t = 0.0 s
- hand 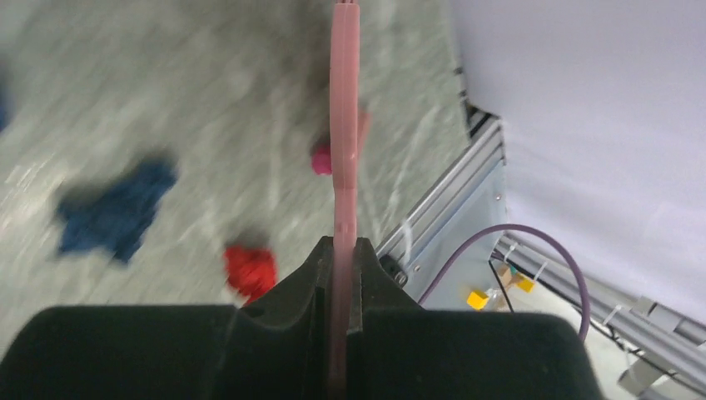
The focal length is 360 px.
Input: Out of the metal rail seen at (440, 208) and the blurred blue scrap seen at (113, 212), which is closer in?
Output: blurred blue scrap
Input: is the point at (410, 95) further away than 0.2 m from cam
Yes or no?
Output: Yes
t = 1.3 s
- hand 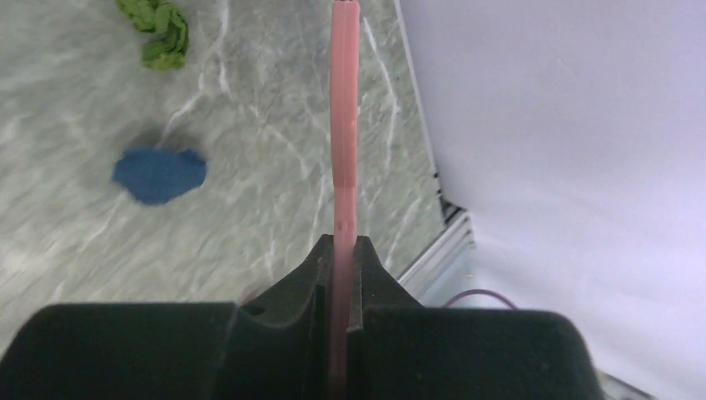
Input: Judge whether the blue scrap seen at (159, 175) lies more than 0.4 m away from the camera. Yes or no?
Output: No
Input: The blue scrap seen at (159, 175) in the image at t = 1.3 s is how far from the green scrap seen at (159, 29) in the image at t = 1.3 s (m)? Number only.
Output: 0.086
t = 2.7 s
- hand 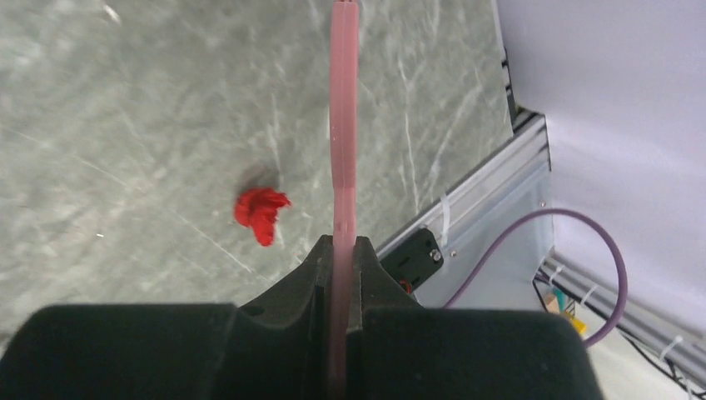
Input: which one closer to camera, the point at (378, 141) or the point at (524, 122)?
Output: point at (378, 141)
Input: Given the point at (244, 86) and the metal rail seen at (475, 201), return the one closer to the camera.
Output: point at (244, 86)
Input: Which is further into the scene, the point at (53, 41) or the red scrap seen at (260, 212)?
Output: red scrap seen at (260, 212)
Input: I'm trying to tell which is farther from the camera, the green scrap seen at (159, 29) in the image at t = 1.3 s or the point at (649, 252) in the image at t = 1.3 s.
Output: point at (649, 252) in the image at t = 1.3 s
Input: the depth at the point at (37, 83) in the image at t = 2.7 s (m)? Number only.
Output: 0.192
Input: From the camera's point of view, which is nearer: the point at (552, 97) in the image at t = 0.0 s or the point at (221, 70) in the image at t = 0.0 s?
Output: point at (221, 70) in the image at t = 0.0 s
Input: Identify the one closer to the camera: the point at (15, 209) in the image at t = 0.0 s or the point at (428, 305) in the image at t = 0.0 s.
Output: point at (15, 209) in the image at t = 0.0 s
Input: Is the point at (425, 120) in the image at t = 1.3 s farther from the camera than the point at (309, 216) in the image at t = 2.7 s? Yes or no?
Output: Yes
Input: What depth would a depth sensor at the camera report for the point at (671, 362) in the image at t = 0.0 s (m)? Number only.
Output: 0.477
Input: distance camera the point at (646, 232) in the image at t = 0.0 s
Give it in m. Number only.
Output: 0.363
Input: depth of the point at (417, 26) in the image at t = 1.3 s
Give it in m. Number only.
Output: 0.369
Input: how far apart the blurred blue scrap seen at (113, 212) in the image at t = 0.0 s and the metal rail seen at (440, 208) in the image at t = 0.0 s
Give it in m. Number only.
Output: 0.320
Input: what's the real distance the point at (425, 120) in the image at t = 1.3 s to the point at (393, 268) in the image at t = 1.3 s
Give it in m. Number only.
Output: 0.196
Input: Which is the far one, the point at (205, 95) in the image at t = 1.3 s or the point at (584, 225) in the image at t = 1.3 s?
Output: point at (584, 225) in the image at t = 1.3 s
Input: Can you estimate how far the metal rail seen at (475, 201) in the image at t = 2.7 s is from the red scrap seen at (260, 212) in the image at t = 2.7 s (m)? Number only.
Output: 0.268
